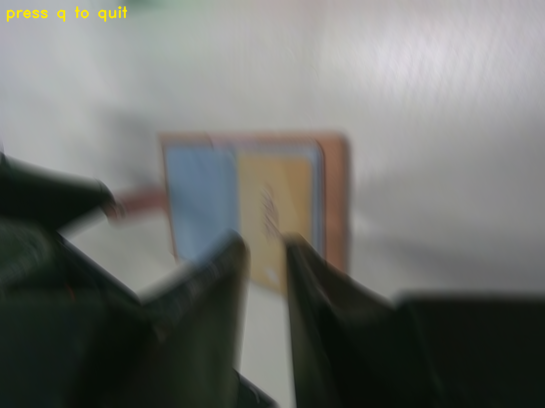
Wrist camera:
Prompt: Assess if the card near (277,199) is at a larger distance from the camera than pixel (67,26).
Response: No

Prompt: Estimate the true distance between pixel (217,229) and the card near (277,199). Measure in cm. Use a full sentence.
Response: Measured point to point, pixel (217,229) and the card near (277,199) are 6.2 cm apart.

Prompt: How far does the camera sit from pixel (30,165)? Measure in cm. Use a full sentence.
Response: In this image, the depth of pixel (30,165) is roughly 47.2 cm.

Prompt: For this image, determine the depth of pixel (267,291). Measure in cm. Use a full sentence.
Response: Pixel (267,291) is at a depth of 22.1 cm.

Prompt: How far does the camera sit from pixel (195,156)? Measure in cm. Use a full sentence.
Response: In camera coordinates, pixel (195,156) has a depth of 23.8 cm.

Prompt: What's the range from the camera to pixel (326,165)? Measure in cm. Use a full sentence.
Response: The camera is separated from pixel (326,165) by 17.8 cm.

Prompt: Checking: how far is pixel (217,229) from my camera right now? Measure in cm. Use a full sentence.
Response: Pixel (217,229) appears at a camera distance of 23.9 cm.

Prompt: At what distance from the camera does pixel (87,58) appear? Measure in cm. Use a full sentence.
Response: The camera is separated from pixel (87,58) by 31.3 cm.

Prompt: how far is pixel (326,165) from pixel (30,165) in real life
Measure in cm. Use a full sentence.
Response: The estimated distance from pixel (326,165) to pixel (30,165) is 47.6 cm.

